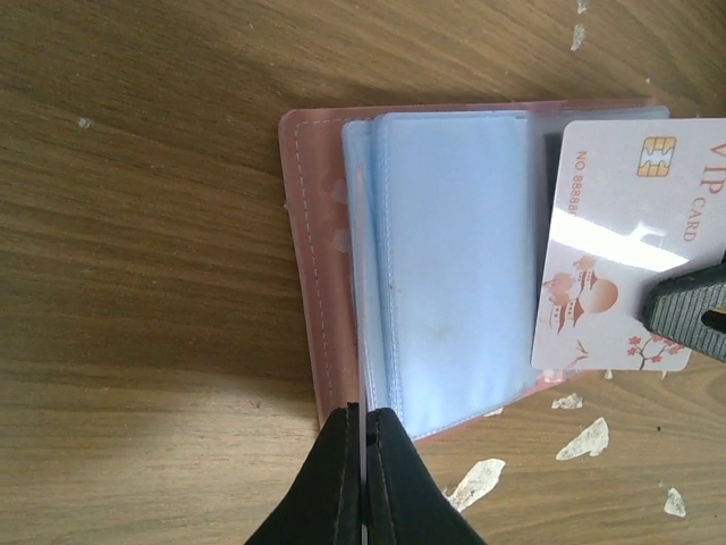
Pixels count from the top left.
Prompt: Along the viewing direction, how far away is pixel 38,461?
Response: Its depth is about 10.1 centimetres.

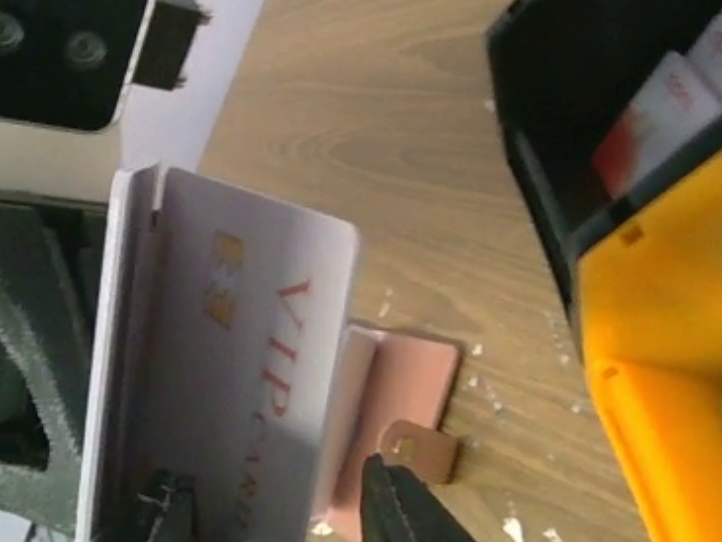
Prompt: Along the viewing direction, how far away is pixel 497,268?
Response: Its depth is about 37.4 centimetres.

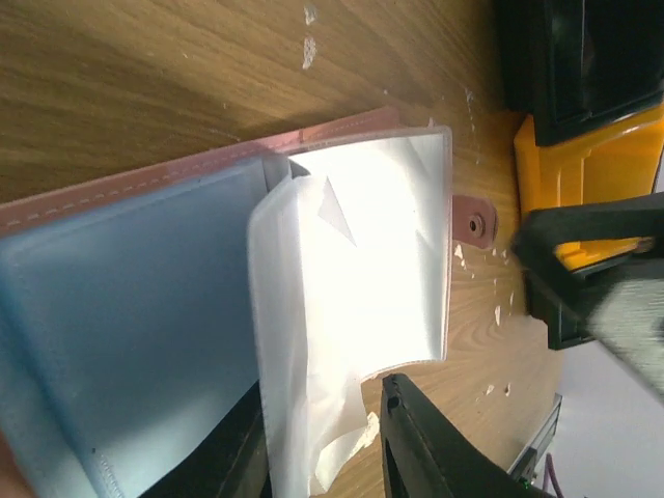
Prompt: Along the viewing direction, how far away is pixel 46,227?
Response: Its depth is about 7.3 centimetres.

